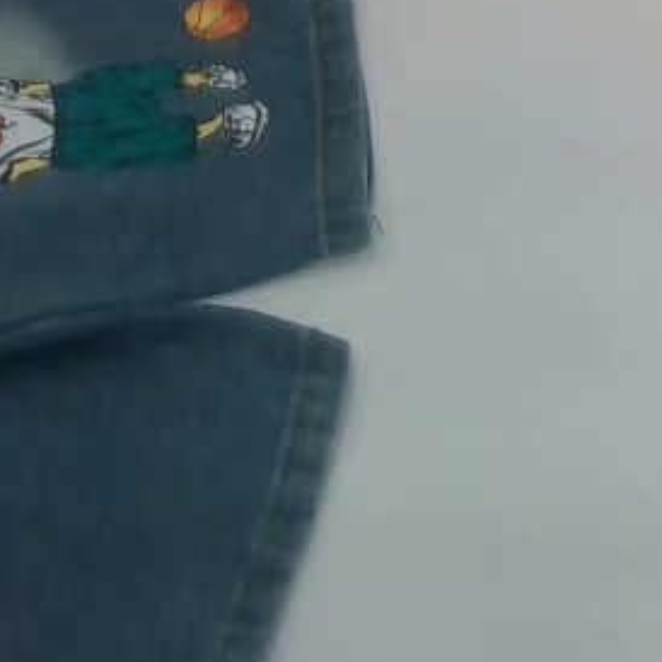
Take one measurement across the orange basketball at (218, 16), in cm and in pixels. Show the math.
Real size ~ 2.7 cm
Opposite edges: (187, 16), (250, 16)
Size in pixels = 250 - 187 = 63 px
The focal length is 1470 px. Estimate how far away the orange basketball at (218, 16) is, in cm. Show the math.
Depth = focal length * real size / size in pixels = 1470 * 2.7 / 63 = 63.0 cm
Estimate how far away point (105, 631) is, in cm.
47.0
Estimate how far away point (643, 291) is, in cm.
52.4
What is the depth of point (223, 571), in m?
0.478
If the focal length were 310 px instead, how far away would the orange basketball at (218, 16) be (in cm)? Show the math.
Depth = focal length * real size / size in pixels = 310 * 2.7 / 63 = 13.3 cm
